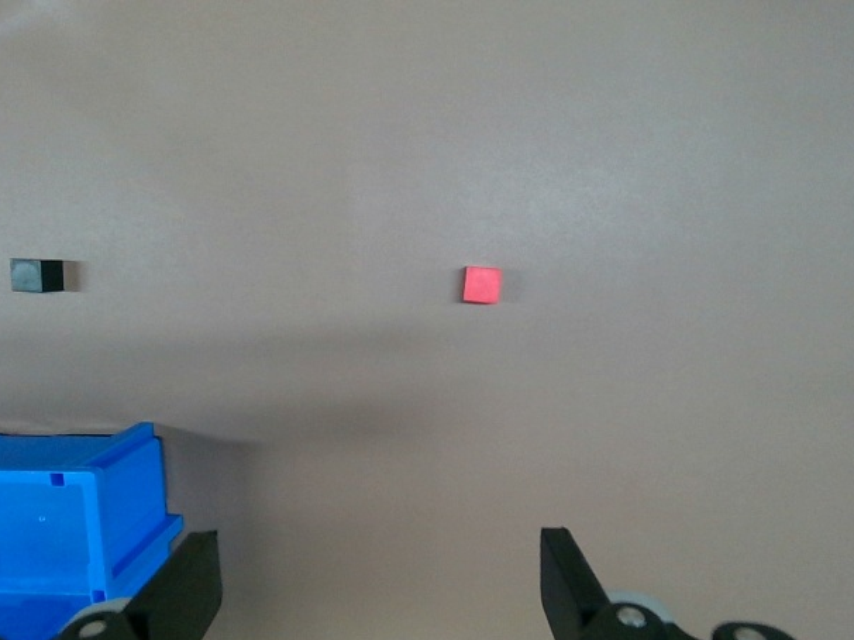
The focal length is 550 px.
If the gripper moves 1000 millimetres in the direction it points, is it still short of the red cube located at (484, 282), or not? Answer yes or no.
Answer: no
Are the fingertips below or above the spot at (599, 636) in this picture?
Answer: above
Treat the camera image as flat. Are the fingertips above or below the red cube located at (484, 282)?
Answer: below
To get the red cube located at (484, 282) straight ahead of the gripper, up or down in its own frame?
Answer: up
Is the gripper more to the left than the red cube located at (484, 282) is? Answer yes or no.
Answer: yes
